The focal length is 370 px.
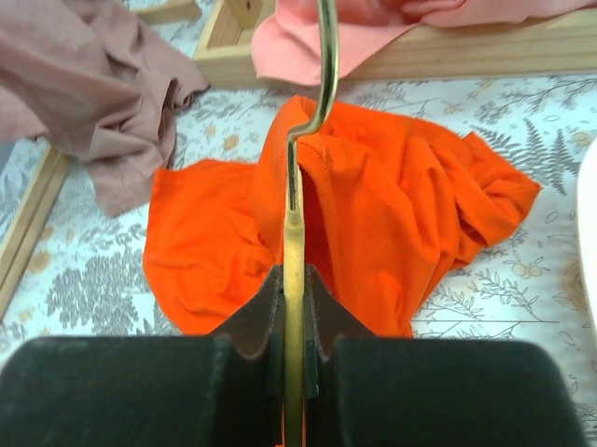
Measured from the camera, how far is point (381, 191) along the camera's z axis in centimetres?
24.7

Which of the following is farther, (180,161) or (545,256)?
(180,161)

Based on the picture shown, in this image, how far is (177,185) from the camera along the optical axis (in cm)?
40.7

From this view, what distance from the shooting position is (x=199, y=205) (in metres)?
0.392

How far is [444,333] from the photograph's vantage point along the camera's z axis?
0.909 feet

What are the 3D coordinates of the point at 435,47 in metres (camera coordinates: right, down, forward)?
(0.122, -0.162, 0.326)

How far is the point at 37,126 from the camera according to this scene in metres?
0.316

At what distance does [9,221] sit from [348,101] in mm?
489

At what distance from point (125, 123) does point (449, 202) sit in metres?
0.398

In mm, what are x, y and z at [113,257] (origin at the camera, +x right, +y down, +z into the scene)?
(-212, 34, 417)

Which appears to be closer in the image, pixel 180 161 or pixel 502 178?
pixel 502 178

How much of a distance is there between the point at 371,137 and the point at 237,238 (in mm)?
158

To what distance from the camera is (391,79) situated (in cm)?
37.6

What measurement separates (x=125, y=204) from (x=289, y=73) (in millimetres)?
242

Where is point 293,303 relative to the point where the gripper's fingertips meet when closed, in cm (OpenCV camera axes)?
(0.0, 0.2, -4.5)

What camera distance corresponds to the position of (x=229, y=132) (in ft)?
1.404

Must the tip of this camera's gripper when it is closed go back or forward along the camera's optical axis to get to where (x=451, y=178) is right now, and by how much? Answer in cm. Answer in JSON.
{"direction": "forward", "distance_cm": 11.4}

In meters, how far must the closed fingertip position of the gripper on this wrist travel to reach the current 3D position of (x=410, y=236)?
0.129

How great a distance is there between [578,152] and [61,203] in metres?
0.575

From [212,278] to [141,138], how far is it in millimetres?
220

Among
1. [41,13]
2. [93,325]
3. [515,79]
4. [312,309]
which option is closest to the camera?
[312,309]

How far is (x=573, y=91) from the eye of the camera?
1.025ft

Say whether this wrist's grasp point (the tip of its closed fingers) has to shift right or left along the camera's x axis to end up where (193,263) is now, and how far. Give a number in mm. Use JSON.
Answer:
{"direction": "left", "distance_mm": 101}

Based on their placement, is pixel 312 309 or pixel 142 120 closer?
pixel 312 309

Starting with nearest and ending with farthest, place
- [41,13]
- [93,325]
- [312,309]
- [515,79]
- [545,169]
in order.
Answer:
[312,309] → [545,169] → [515,79] → [93,325] → [41,13]

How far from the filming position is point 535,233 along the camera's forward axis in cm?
28.1

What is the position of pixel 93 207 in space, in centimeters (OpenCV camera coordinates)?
(-25.9, -2.6, 45.9)
